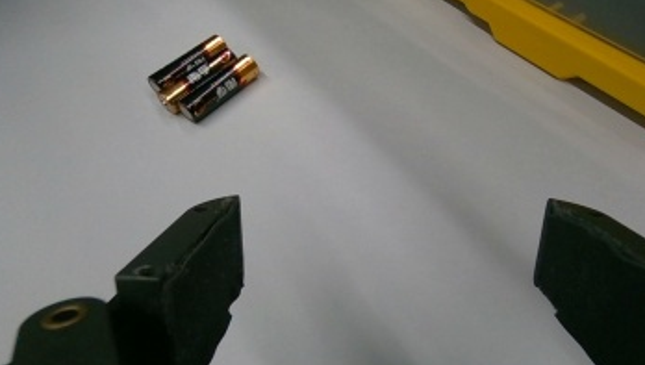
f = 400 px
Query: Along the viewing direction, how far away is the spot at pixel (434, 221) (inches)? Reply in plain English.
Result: In camera coordinates, the spot at pixel (434, 221) has a depth of 7.0 inches.
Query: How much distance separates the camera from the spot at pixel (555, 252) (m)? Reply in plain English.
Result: From the viewpoint of this photo, the spot at pixel (555, 252) is 0.089 meters away.
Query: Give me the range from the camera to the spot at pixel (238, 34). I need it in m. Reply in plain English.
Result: The spot at pixel (238, 34) is at a depth of 0.274 meters.
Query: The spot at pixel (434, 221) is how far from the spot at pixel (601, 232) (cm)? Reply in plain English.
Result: distance from the spot at pixel (601, 232) to the spot at pixel (434, 221) is roughly 10.3 centimeters
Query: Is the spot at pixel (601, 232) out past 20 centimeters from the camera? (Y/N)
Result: N
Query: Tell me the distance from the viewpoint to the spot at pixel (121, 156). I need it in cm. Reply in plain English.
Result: From the lens, the spot at pixel (121, 156) is about 22.0 centimeters away.
